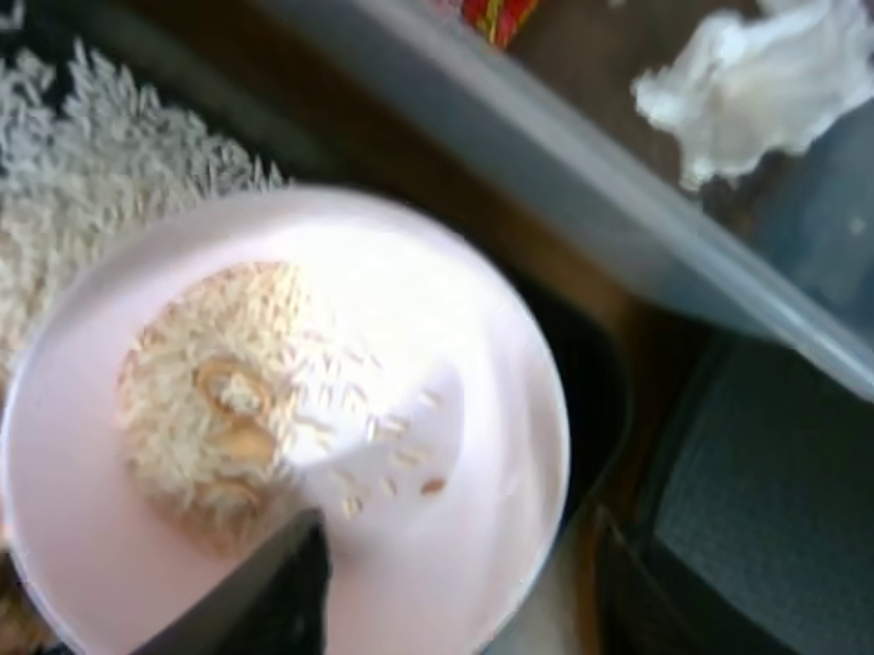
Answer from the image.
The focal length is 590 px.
> Someone sees this photo directly on a screen. Which half, left or right, should they look at to find the clinging rice @ (219,419)?
A: left B: right
A
> Would the clinging rice @ (219,419) survive a crop that discards the right half of the image?
A: yes B: no
A
